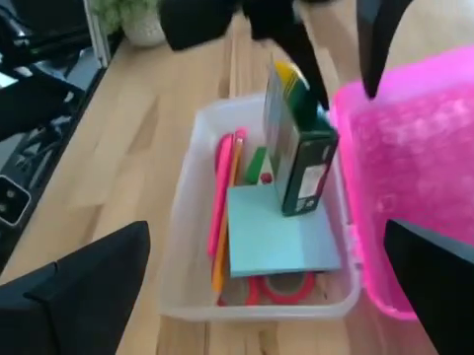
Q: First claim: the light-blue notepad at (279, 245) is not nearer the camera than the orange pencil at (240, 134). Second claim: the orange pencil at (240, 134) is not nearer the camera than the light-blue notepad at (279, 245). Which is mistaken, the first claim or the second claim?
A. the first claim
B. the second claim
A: A
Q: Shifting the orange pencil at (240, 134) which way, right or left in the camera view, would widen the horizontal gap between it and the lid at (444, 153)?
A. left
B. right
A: A
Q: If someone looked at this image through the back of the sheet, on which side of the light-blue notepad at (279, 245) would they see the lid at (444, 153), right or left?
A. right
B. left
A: B
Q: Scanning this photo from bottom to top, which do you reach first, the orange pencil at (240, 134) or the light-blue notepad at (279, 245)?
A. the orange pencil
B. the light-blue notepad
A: B
